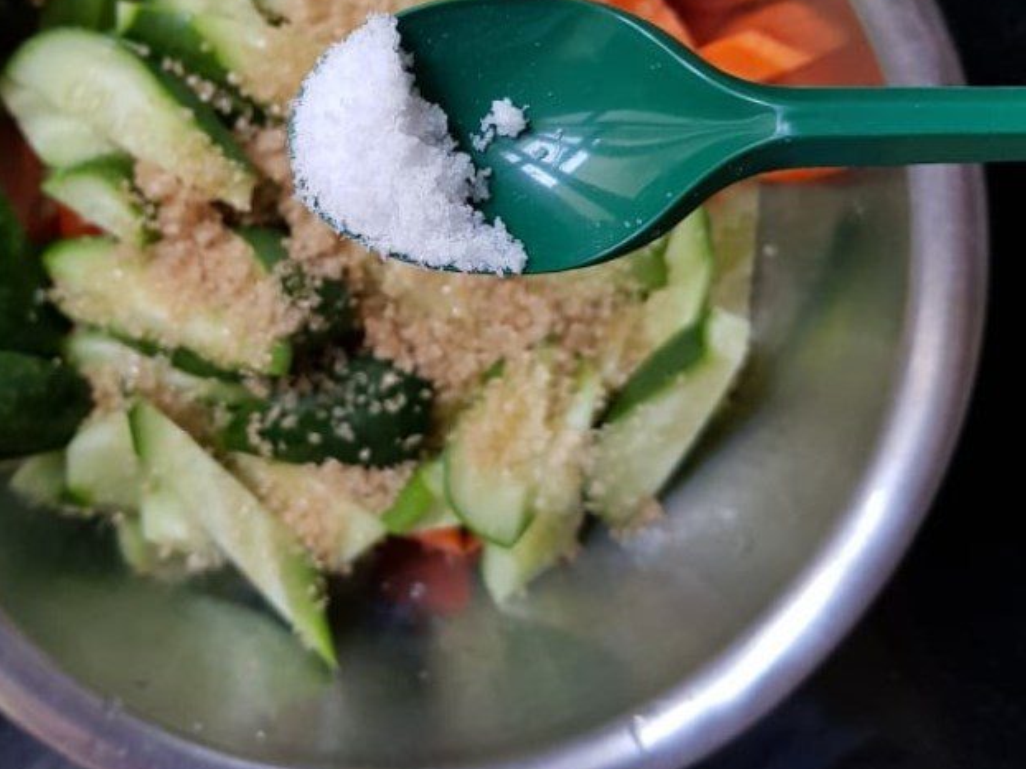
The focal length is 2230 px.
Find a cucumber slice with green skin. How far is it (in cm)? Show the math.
Location: (236, 525)
Edges: (134, 406), (332, 664)
Apparent size = sqrt((332 - 134)^2 + (664 - 406)^2) = 325 px
True size ≈ 5.1 cm
Depth = focal length * true size / apparent size = 2230 * 5.1 / 325 = 35.0 cm
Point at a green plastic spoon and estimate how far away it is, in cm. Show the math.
Location: (655, 122)
Edges: (423, 93), (1021, 152)
Apparent size = sqrt((1021 - 423)^2 + (152 - 93)^2) = 601 px
True size ≈ 8.1 cm
Depth = focal length * true size / apparent size = 2230 * 8.1 / 601 = 30.1 cm
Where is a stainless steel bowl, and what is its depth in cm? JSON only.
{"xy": [474, 672], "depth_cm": 35.9}
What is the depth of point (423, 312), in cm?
34.9
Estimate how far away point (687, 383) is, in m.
0.347
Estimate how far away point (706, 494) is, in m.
0.361
